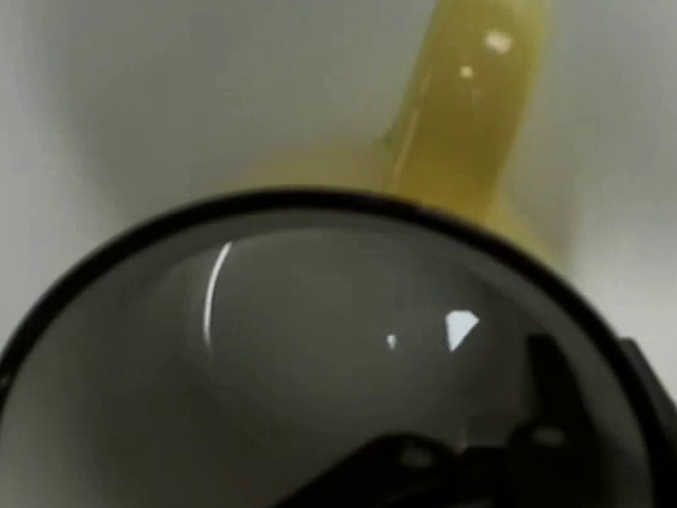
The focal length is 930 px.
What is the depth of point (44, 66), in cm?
18.0
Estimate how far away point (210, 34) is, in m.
0.175
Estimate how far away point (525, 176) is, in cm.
18.1
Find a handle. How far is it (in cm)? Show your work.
Position in the image: (466, 99)
Edge pixels: (415, 67), (525, 105)
Size in pixels = √((525 - 415)² + (105 - 67)²) = 116 px
Real size ≈ 2.2 cm
Depth = focal length · real size / size in pixels = 930 · 2.2 / 116 = 17.6 cm
